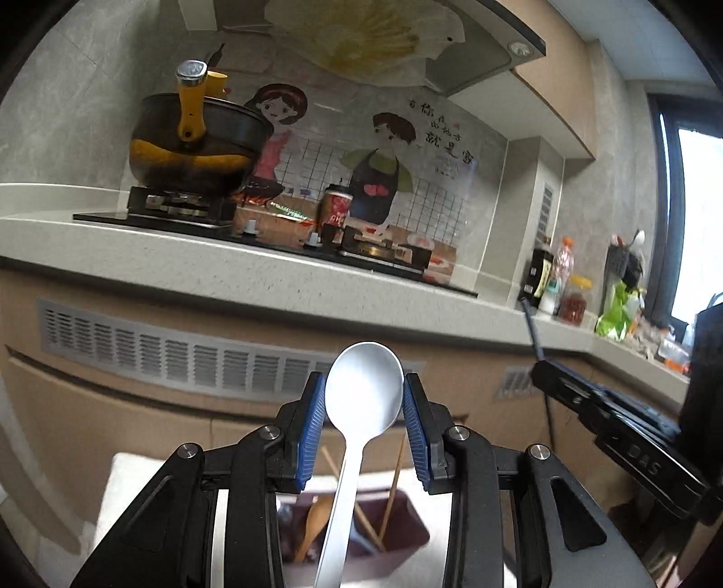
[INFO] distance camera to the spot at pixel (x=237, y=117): 14 in
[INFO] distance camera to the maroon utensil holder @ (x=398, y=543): 9 in
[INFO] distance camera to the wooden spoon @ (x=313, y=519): 9 in
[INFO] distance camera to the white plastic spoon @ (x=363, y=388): 5 in
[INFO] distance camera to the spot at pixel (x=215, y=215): 17 in
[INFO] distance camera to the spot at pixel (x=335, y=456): 16 in
